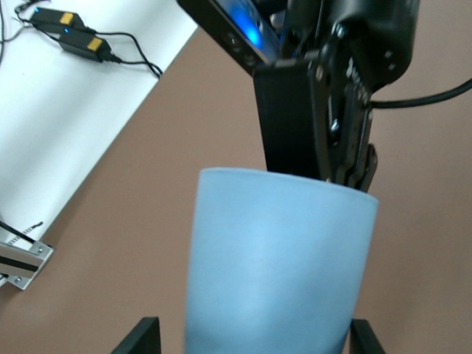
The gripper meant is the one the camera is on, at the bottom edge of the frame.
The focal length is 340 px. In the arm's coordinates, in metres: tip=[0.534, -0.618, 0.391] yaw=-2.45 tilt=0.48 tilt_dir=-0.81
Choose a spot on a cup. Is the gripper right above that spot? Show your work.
Cup: pixel (272, 297)
Going straight down, the gripper lands at: (253, 339)
Error right in the picture: about 0.012 m
Error up in the picture: about 0.013 m
Picture right, in the arm's axes = (cos(yaw), sin(yaw)) = (cos(-2.45), sin(-2.45)) = (-0.770, -0.638)
Picture up, in the arm's axes = (-sin(yaw), cos(yaw)) = (0.638, -0.770)
Move = error right * picture right + error up * picture up = 0.012 * (-0.770, -0.638) + 0.013 * (0.638, -0.770) = (-0.001, -0.018) m
New position = tip + move = (0.534, -0.618) + (-0.001, -0.018) = (0.533, -0.636) m
Length of the move = sqrt((-0.001)^2 + (-0.018)^2) = 0.018 m
Lined up (within 0.02 m)? 0.018 < 0.02, so yes
